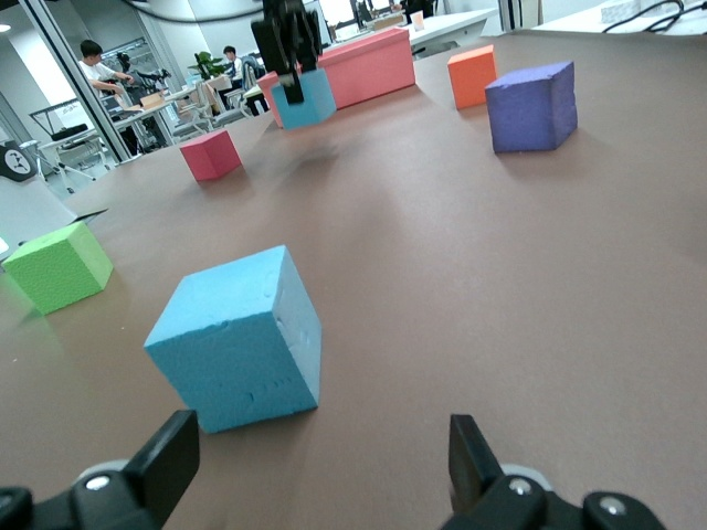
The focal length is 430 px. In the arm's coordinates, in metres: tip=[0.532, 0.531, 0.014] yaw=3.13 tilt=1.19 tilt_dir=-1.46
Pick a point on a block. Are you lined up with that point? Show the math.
Block: at (234, 341)
Going straight down, the gripper lands at: (346, 458)
Gap right in the image ≈ -0.033 m
Gap up in the image ≈ 0.030 m
Image right, in the arm's axes = (cos(yaw), sin(yaw)) = (cos(3.13), sin(3.13)) = (-1.000, 0.012)
Image up, in the arm's axes = (-sin(yaw), cos(yaw)) = (-0.012, -1.000)
Move = gap right * image right + gap up * image up = -0.033 * (-1.000, 0.012) + 0.030 * (-0.012, -1.000) = (0.033, -0.030) m
Goal = tip + move = (0.532, 0.531) + (0.033, -0.030) = (0.565, 0.501) m
Distance to move = sqrt(0.033^2 + (-0.030)^2) = 0.045 m
Lined up (within 0.02 m)? 0.045 >= 0.02, so no
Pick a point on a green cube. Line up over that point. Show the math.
Green cube: at (60, 267)
Going straight down, the gripper lands at: (346, 458)
Gap right in the image ≈ -0.273 m
Gap up in the image ≈ 0.239 m
Image right, in the arm's axes = (cos(yaw), sin(yaw)) = (cos(3.13), sin(3.13)) = (-1.000, 0.012)
Image up, in the arm's axes = (-sin(yaw), cos(yaw)) = (-0.012, -1.000)
Move = gap right * image right + gap up * image up = -0.273 * (-1.000, 0.012) + 0.239 * (-0.012, -1.000) = (0.270, -0.242) m
Goal = tip + move = (0.532, 0.531) + (0.270, -0.242) = (0.802, 0.289) m
Distance to move = sqrt(0.270^2 + (-0.242)^2) = 0.363 m
Lined up before moving (within 0.02 m)? 0.363 >= 0.02, so no
